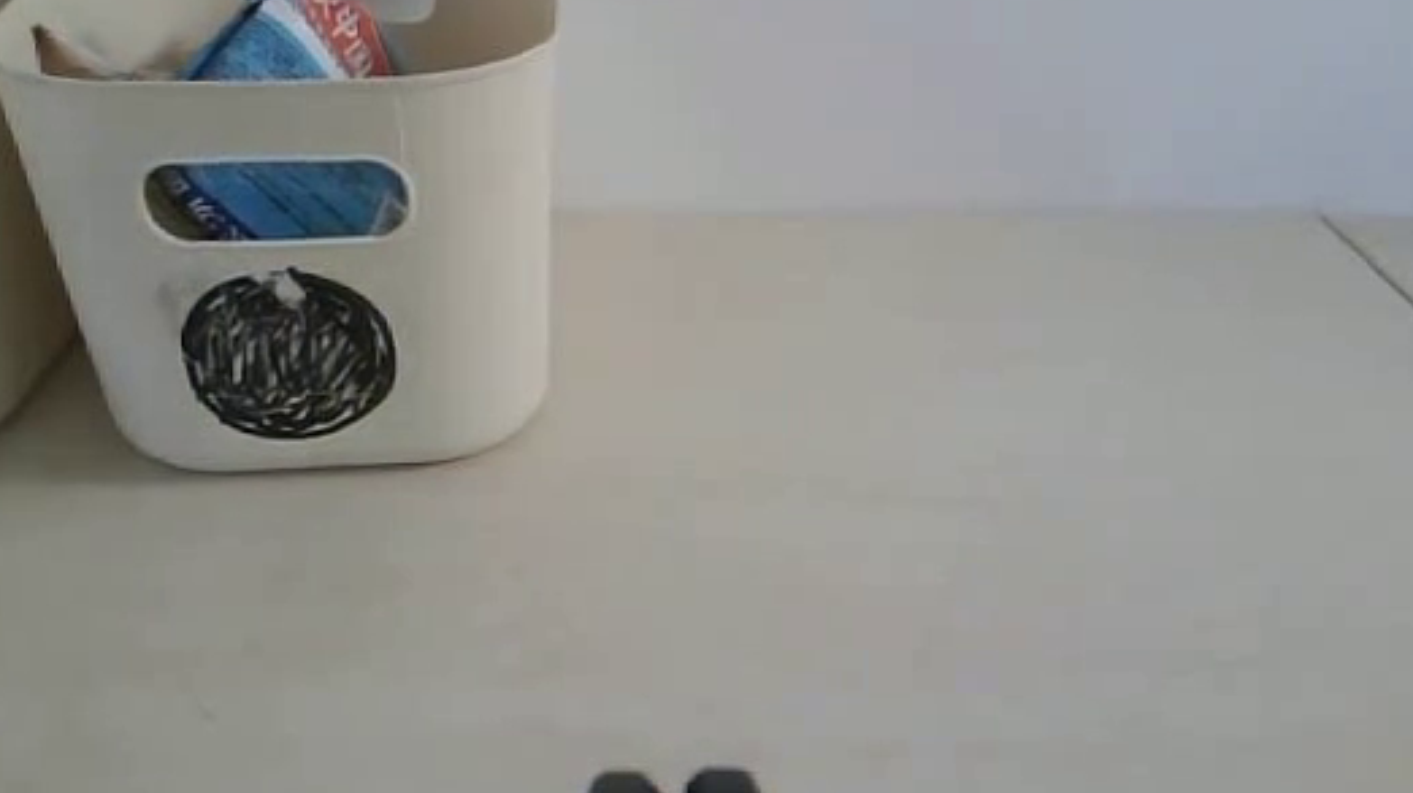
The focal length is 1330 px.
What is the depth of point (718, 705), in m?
0.381
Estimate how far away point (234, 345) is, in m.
0.433
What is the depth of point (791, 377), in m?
0.537
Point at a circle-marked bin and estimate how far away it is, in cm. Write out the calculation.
Pixel: (404, 345)
Edge pixels: (36, 192), (548, 192)
Size in pixels = 548 - 36 = 512 px
Real size ~ 15.6 cm
Distance = focal length * real size / size in pixels = 1330 * 15.6 / 512 = 40.5 cm
